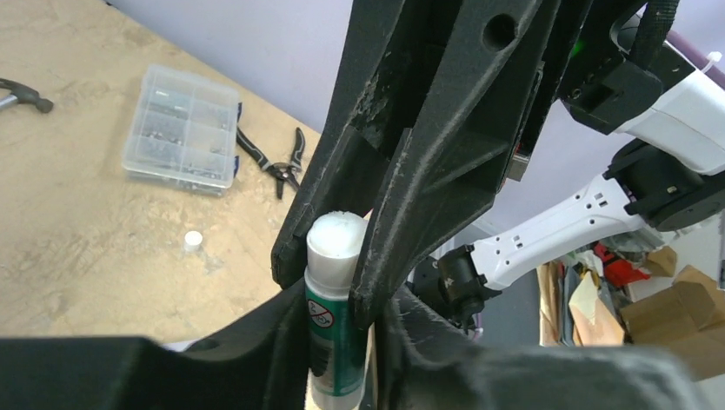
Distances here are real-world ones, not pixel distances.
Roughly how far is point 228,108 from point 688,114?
0.57 meters

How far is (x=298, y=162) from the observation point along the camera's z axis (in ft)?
2.16

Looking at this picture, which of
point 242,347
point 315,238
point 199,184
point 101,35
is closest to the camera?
point 242,347

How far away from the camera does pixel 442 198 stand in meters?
0.11

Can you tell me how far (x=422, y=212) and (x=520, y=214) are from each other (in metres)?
0.79

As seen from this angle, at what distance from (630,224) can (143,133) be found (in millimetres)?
603

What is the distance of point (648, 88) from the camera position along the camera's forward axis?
0.21 m

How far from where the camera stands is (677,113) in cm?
28.2

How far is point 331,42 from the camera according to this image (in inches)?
25.70

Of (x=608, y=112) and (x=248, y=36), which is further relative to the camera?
(x=248, y=36)

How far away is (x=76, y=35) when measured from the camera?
0.58 m

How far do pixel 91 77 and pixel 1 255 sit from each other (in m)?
0.30

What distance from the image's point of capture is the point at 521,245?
0.48 meters

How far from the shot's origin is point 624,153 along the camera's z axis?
407 millimetres

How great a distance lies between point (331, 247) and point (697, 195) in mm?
429

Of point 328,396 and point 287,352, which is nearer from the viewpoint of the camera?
point 287,352

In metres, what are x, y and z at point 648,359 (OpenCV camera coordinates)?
(0.026, 0.014, 0.033)

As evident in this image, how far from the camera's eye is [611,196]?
0.41 m

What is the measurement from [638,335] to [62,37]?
155.2cm

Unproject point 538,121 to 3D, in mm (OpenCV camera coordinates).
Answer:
(60, -29, 126)

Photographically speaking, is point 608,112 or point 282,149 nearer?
point 608,112

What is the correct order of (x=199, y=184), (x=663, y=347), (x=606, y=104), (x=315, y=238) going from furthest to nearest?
(x=663, y=347)
(x=199, y=184)
(x=606, y=104)
(x=315, y=238)

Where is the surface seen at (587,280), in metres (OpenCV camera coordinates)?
(0.502, 0.168, 0.817)
